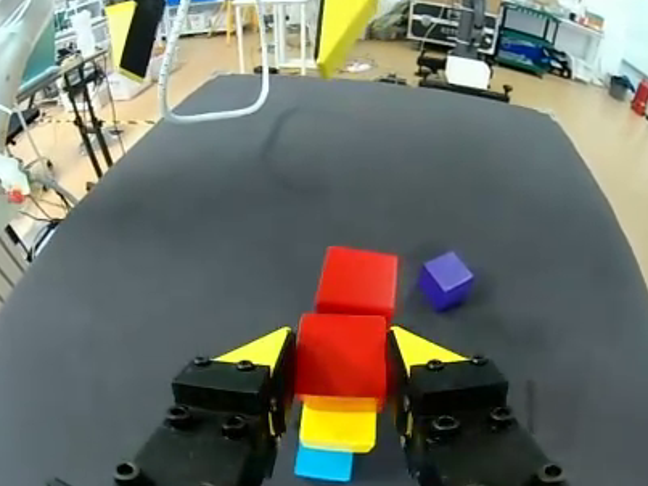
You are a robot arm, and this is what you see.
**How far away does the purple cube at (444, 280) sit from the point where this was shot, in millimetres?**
247 mm.

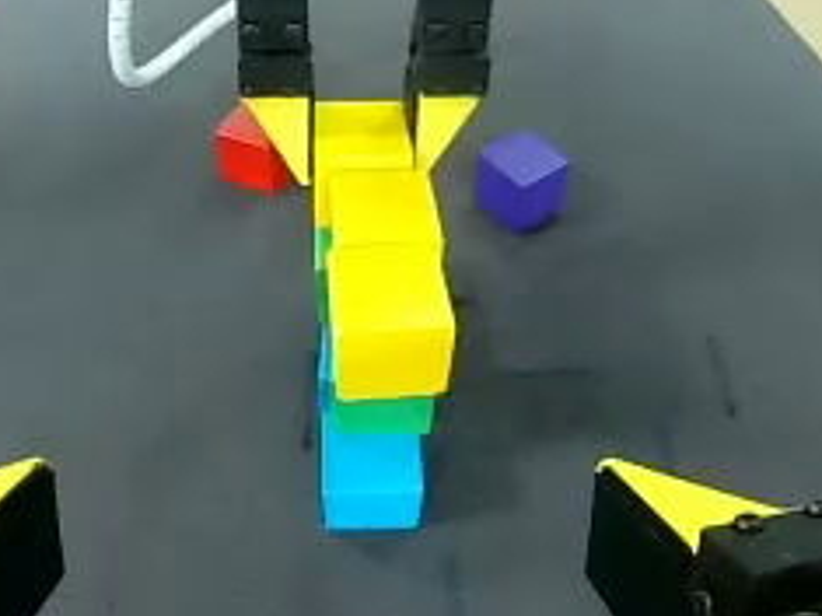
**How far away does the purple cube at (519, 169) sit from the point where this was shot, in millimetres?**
321 mm.

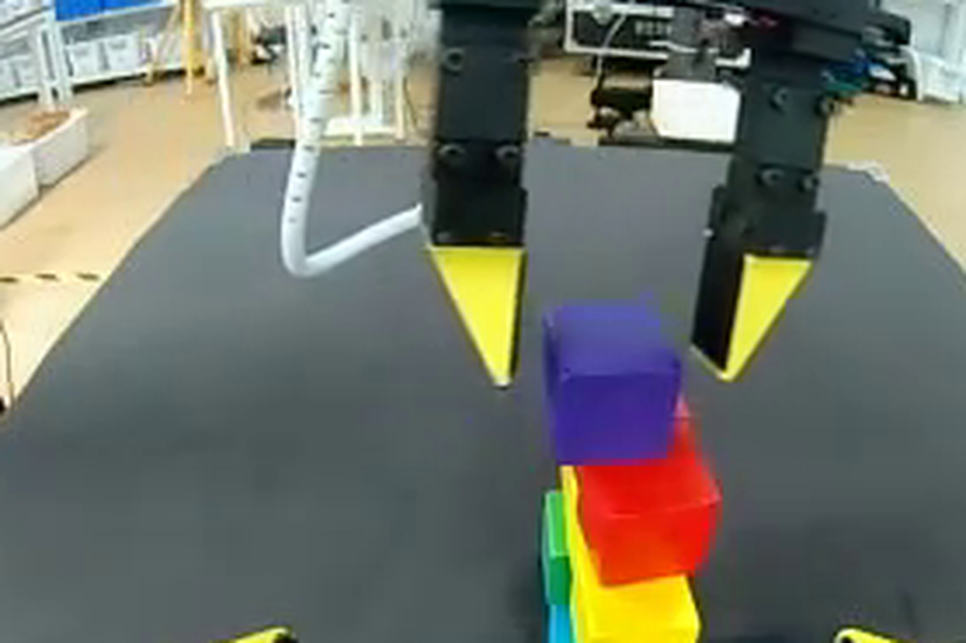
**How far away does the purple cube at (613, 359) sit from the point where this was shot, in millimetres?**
180 mm.

